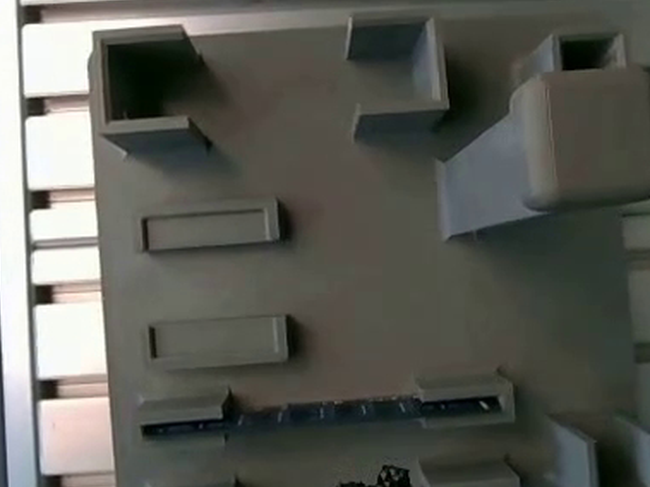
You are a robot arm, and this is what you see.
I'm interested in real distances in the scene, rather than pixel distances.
> Determine the distance from the point at column 108, row 285 to the point at column 258, row 172. Use a full sentence.
As the crow flies, the point at column 108, row 285 to the point at column 258, row 172 is 8 centimetres.
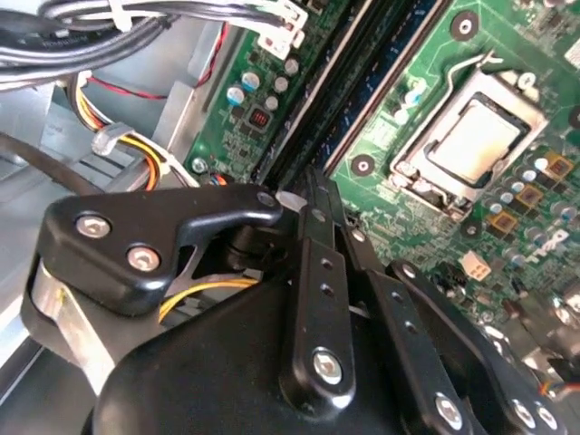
> Determine the distance from the point at column 504, row 83 to the point at column 365, row 357. Use a full sentence.
As the crow flies, the point at column 504, row 83 to the point at column 365, row 357 is 15 centimetres.
